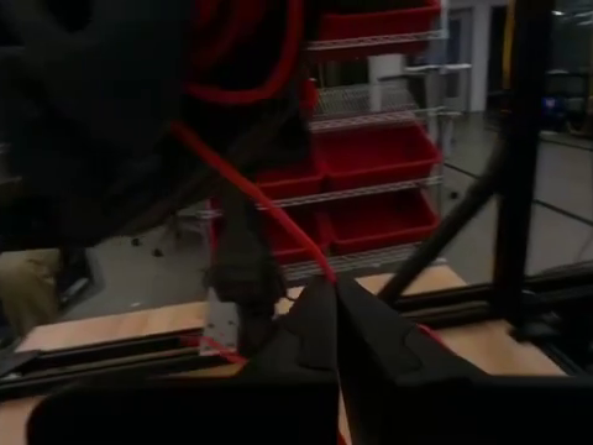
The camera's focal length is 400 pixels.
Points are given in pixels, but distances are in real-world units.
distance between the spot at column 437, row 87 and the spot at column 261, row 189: 1.19 m
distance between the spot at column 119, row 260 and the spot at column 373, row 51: 2.26 m
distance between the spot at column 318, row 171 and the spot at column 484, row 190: 1.38 m
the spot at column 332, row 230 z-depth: 1.97 m
